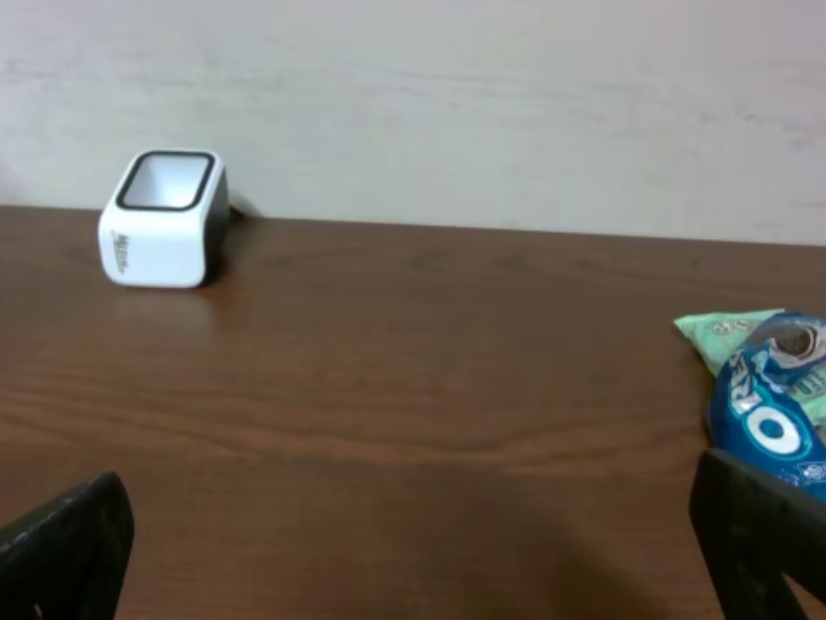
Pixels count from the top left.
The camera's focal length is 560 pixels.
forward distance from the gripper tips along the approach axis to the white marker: No white marker visible
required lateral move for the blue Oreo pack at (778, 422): Right
